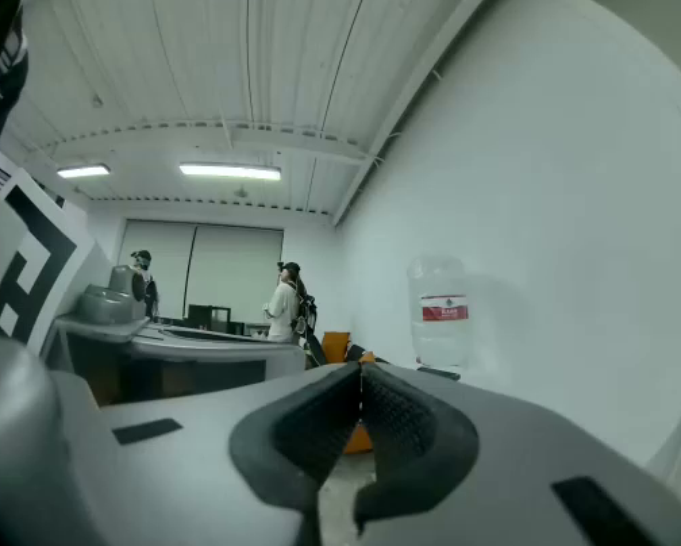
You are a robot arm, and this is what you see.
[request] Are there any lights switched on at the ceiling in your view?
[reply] Yes, there are
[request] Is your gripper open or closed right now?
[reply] Closed, or nearly so
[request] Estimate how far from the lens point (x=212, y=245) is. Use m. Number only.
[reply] 3.46
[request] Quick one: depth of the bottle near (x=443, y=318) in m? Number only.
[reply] 0.72
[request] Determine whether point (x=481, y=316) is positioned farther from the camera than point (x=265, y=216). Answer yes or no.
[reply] No.
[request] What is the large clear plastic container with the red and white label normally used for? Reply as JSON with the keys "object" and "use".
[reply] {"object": "large clear plastic bottle", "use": "holding drinking water or another liquid"}
